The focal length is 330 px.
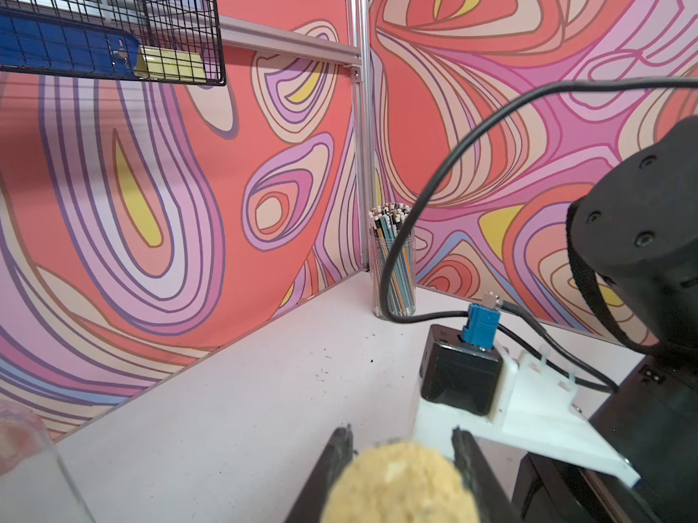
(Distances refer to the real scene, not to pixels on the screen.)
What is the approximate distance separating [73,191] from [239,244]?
0.224 metres

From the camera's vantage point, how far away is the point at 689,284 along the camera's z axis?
102 mm

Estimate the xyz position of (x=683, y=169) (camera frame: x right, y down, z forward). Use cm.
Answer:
(12.9, -3.4, 11.0)

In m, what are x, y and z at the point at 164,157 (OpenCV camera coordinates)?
(-0.259, -0.141, 0.523)

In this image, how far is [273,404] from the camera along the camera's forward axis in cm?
45.7

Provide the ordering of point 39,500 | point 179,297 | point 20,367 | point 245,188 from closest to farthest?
point 39,500, point 20,367, point 179,297, point 245,188

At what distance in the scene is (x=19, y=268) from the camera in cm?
43.8

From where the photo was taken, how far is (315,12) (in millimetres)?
652

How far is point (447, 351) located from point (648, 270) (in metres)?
0.081

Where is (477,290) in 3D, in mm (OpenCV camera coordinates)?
(289, 60, 703)

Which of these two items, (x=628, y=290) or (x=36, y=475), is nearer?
(x=628, y=290)

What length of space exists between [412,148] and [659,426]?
66.1 centimetres

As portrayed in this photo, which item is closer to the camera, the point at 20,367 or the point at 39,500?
the point at 39,500

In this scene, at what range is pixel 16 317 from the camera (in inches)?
17.37

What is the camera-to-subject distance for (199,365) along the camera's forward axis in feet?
1.811

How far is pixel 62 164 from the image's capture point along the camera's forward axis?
449mm

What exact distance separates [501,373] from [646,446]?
0.071 meters

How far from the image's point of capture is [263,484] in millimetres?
358

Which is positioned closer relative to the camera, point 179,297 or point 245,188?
point 179,297

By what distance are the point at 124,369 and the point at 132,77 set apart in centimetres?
37.4

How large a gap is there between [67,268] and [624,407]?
579 millimetres

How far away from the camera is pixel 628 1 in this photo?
405 mm

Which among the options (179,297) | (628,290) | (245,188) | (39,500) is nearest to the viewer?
(628,290)
